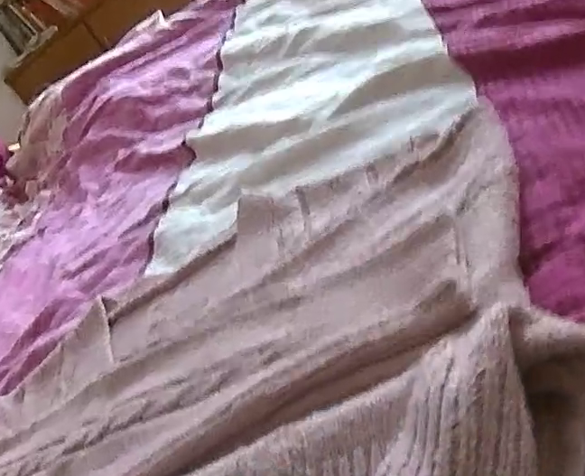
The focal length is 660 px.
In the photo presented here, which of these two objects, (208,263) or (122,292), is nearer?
(208,263)

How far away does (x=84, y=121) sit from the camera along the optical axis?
1.17 metres

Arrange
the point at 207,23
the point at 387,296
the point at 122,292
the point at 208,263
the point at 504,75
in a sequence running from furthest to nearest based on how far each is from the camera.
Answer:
the point at 207,23
the point at 122,292
the point at 208,263
the point at 504,75
the point at 387,296

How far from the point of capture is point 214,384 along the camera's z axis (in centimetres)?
29.7

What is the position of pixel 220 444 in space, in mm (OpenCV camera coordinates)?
(-30, 81, 260)

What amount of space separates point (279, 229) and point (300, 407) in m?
0.18

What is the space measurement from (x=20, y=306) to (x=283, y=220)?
1.351 ft

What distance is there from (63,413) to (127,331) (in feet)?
0.27

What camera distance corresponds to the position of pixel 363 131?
47.0 cm

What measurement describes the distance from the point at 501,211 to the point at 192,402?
159mm

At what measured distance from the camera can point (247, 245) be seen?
0.42m

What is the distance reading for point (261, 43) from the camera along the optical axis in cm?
86.0

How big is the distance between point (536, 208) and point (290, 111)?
1.126 ft

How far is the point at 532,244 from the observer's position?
26.9 cm

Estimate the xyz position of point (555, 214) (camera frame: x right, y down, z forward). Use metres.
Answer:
(0.111, -0.012, 0.273)

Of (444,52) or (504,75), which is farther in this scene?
(444,52)

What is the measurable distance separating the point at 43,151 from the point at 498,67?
1.11m

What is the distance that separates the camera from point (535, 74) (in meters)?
0.38

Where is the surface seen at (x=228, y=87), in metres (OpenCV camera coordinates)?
(-0.083, -0.189, 0.832)

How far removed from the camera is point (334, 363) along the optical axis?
245 mm

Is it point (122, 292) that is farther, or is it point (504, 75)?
point (122, 292)

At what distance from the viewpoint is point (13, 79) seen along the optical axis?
2.56 meters

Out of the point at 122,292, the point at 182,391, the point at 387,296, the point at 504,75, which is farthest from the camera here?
the point at 122,292
